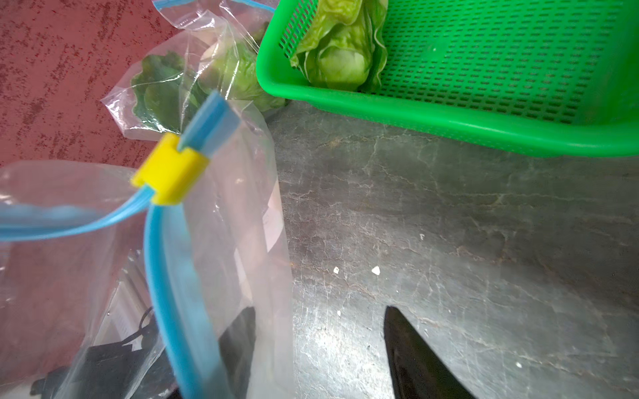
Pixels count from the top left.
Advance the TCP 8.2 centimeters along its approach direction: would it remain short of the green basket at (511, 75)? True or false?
true
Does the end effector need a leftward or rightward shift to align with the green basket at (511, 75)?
My answer: right.
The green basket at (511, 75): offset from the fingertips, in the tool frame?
You'd move 19.4 centimeters right, 8.8 centimeters up and 18.9 centimeters forward.
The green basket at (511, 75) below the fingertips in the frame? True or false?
False.
